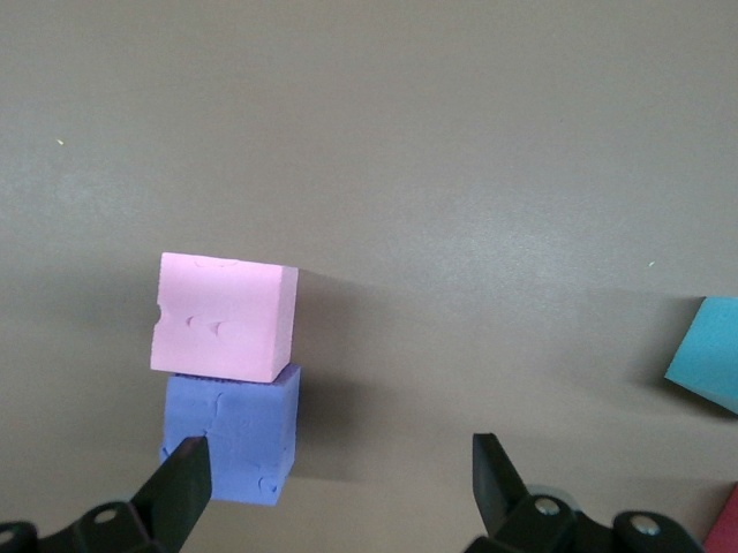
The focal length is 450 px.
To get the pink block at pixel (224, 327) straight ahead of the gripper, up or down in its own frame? You'd move up.
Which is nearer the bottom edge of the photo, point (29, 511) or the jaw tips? Point (29, 511) is closer to the bottom edge than the jaw tips.
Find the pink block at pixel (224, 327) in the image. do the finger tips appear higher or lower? The finger tips are lower in the image.
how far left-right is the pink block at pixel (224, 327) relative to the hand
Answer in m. Maybe 0.063 m to the left.
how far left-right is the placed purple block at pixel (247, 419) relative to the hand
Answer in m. Maybe 0.051 m to the left.
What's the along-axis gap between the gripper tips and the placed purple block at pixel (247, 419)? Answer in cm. 5.9 cm or so.
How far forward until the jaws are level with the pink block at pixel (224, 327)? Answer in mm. 64 mm more.
